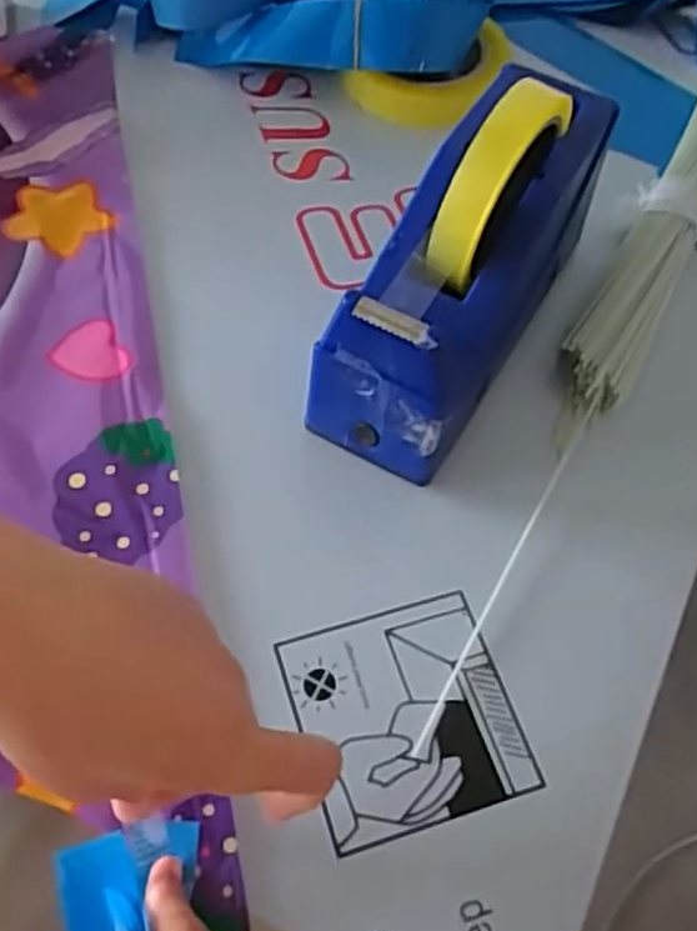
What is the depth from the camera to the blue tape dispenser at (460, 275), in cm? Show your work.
Edges: (578, 86), (350, 453)
Physical size across the line of sight ~ 21.1 cm
Apparent size = sqrt((578 - 350)**2 + (453 - 86)**2) = 432 px
Focal length ~ 860 px
Depth = focal length * physical size / apparent size = 860 * 21.1 / 432 = 42.0 cm
